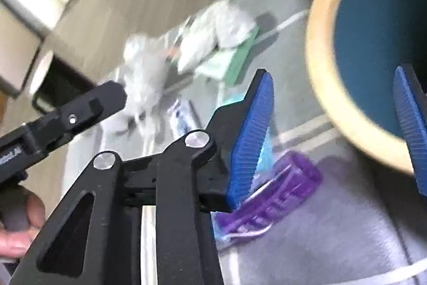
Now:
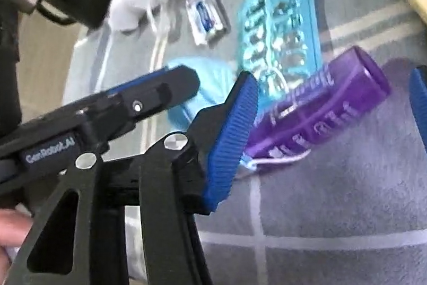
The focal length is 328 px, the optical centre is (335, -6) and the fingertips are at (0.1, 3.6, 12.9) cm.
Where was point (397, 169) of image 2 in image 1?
[334, 236]
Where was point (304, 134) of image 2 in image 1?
[263, 214]
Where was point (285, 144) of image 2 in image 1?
[249, 222]
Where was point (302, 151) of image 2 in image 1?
[263, 227]
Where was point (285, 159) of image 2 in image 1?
[251, 233]
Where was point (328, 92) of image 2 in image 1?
[273, 185]
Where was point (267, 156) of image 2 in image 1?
[237, 232]
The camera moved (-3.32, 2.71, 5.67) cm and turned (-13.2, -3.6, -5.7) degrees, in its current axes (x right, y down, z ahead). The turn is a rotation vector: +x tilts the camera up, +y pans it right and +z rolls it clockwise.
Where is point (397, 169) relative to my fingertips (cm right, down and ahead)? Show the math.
Match in image 1: (334, 236)
Lens distortion: too large to triangulate
Depth by eye ≈ 14.4 cm
Right of the camera ≈ 3.0 cm
Down from the camera ≈ 8.7 cm
Offset = (right, down, depth) − fingertips = (3.0, 8.7, 14.4) − (0.1, 3.6, 12.9) = (2.9, 5.1, 1.5) cm
Between the fingers? no
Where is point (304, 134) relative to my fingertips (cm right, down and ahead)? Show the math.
Match in image 1: (263, 214)
Lens distortion: too large to triangulate
Depth by eye ≈ 15.0 cm
Right of the camera ≈ -1.5 cm
Down from the camera ≈ 6.8 cm
Offset = (right, down, depth) − fingertips = (-1.5, 6.8, 15.0) − (0.1, 3.6, 12.9) = (-1.6, 3.2, 2.1) cm
Between the fingers? no
